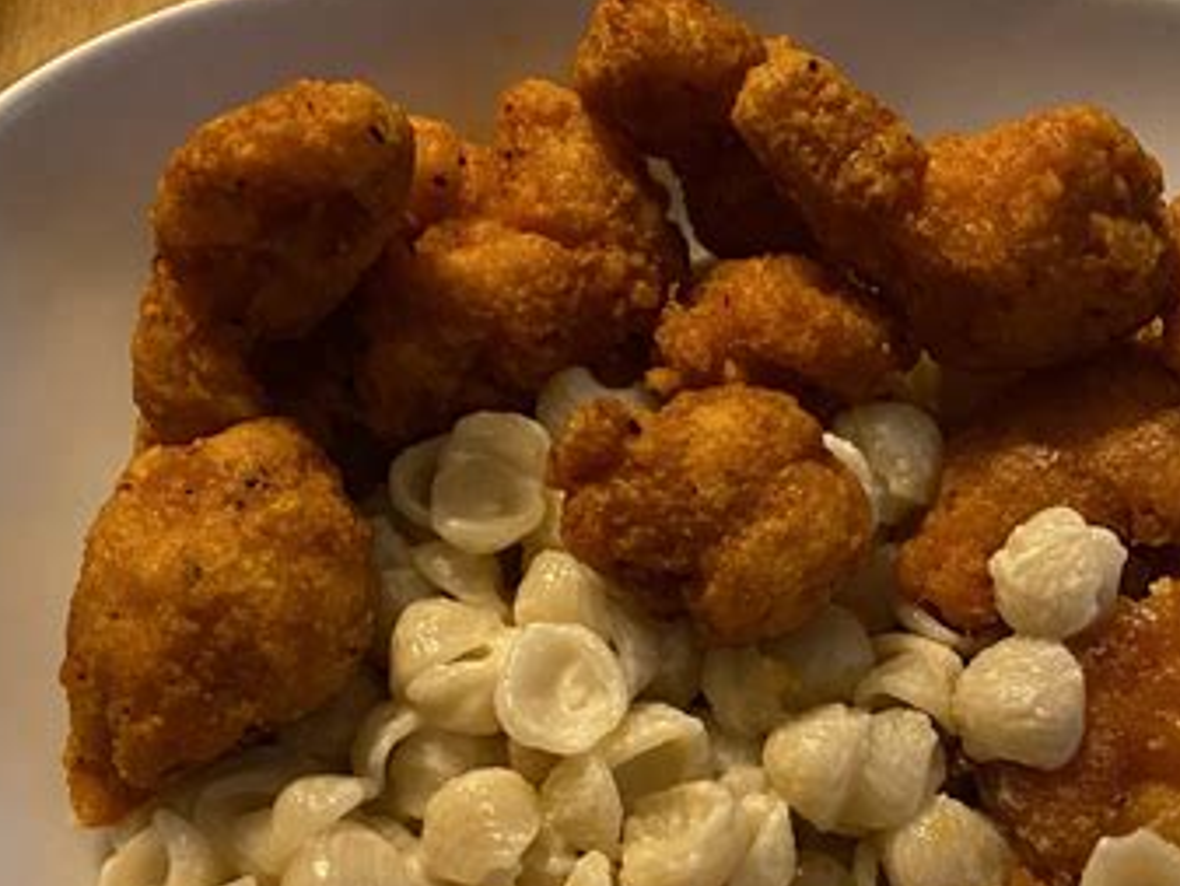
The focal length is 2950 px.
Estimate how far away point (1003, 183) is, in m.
0.398
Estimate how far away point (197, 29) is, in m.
0.427
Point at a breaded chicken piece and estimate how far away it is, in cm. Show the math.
Pixel: (971, 215)
Opposite edges: (737, 117), (1167, 295)
Size in pixels = √((1167 − 737)² + (295 − 117)²) = 465 px
Physical size ≈ 6.3 cm
Depth = focal length × physical size ÷ size in pixels = 2950 × 6.3 ÷ 465 = 40.0 cm
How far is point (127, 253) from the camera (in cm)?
42.9
